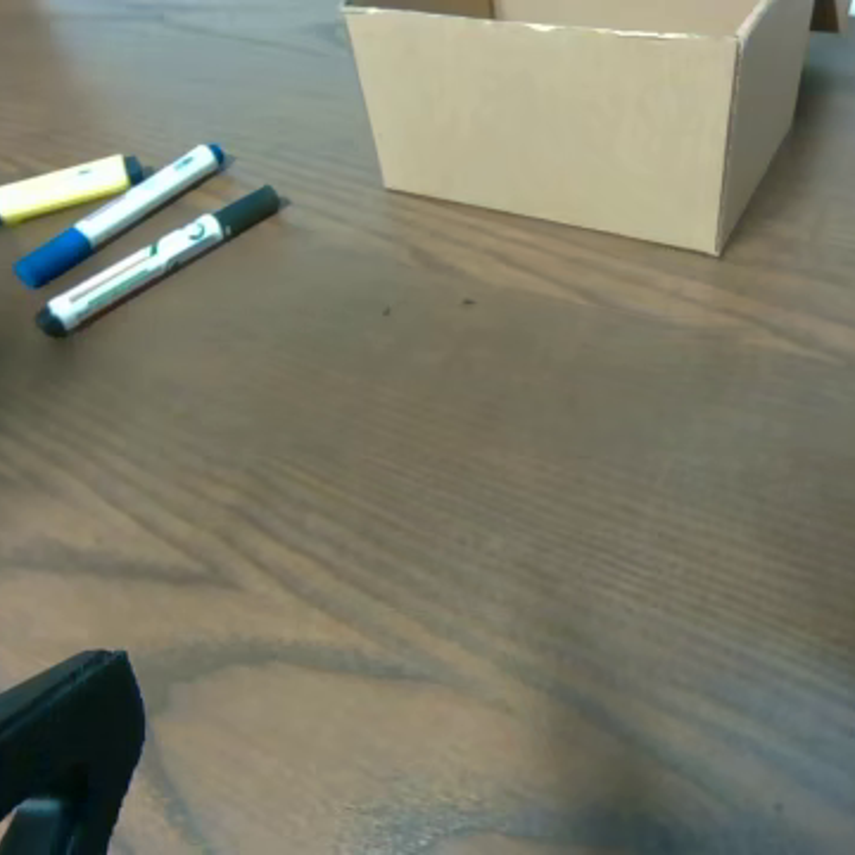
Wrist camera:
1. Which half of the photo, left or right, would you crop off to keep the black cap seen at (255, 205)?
right
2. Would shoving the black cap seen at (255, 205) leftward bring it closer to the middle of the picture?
no
